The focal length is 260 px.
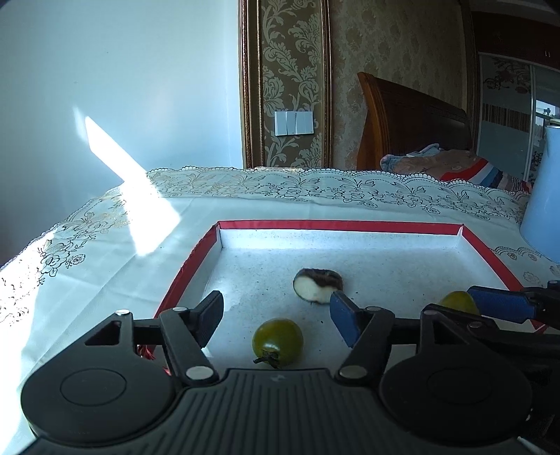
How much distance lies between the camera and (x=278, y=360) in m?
0.153

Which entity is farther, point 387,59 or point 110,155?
point 387,59

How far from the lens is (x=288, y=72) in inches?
31.87

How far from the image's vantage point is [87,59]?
49.7cm

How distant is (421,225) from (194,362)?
0.300 metres

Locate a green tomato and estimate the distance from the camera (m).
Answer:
(278, 341), 0.156 m

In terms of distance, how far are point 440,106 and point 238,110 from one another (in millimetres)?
1631

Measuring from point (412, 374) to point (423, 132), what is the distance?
1.666 m

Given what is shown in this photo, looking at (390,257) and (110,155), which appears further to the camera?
(110,155)

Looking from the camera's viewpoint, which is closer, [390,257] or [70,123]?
[390,257]

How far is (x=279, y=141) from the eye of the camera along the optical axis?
906 millimetres

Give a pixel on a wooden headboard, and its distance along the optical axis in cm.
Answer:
(413, 133), 125.6 cm

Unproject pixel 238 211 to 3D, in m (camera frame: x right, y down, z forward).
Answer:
(-0.058, -0.034, 0.406)

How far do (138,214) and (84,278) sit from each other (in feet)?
0.598

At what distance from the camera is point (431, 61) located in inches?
54.24

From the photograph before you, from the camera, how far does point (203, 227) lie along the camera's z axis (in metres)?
0.363

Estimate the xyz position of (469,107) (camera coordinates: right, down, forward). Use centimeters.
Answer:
(201.3, -130.6, 194.1)

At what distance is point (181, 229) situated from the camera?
14.09 inches

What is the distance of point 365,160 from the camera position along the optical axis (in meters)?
1.189
